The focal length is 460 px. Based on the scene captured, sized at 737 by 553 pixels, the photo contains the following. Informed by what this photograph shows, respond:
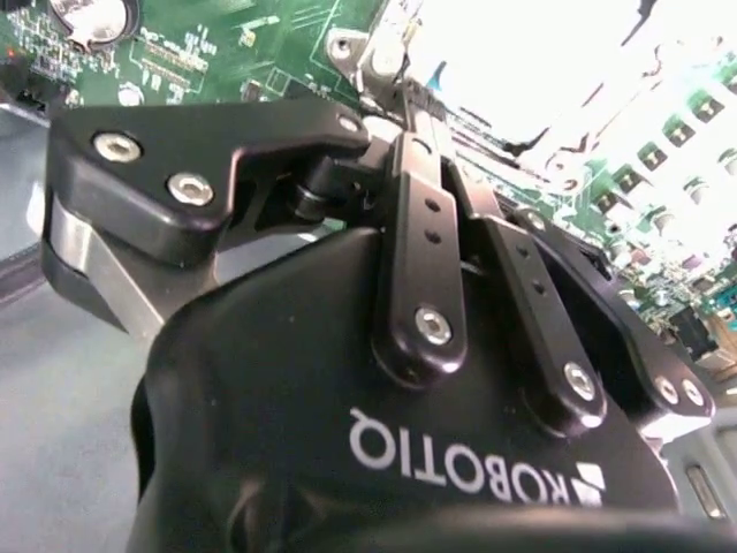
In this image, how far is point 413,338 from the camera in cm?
6.2

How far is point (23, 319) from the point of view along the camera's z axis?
0.104 meters

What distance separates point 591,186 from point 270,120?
0.126 m

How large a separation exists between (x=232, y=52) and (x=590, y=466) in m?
0.139

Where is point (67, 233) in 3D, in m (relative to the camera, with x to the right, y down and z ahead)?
(-0.049, -0.007, 0.074)

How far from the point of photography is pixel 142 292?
6.8cm

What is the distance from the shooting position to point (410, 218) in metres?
0.083

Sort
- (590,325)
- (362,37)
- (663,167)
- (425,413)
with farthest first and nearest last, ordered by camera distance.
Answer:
(663,167) > (362,37) > (590,325) > (425,413)

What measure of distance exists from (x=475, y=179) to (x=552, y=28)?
0.160 feet

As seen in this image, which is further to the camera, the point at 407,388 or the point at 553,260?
the point at 553,260

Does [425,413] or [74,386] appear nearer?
[425,413]

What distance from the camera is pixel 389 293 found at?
0.068 m

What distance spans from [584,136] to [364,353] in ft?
0.407

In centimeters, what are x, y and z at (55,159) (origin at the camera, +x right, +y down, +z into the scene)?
(-4.6, -1.7, 6.7)

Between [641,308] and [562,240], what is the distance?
0.130 m

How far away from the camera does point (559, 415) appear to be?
0.065m

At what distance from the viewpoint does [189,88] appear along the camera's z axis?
0.144m

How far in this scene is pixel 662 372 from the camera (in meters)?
0.087

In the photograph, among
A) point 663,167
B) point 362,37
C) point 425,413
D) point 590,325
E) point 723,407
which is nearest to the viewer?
point 425,413

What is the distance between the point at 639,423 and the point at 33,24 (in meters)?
0.183

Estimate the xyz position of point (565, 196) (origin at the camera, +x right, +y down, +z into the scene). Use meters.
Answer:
(0.074, -0.029, 0.170)

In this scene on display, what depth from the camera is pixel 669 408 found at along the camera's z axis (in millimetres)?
80

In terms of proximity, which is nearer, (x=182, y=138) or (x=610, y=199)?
(x=182, y=138)
